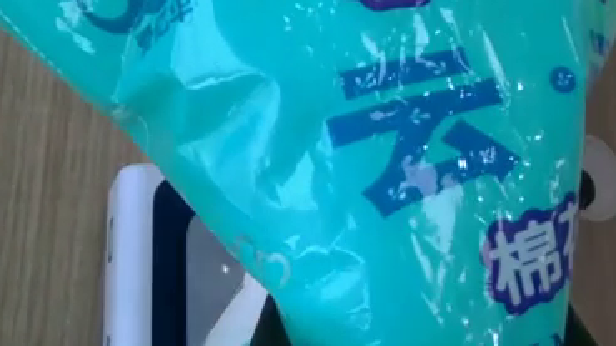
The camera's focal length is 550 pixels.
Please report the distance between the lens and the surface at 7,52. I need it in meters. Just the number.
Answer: 0.230
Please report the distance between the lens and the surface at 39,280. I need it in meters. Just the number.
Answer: 0.213
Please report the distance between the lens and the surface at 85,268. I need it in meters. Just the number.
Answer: 0.218
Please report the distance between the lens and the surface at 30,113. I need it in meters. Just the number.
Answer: 0.227
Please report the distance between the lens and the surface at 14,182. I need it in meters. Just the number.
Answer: 0.219
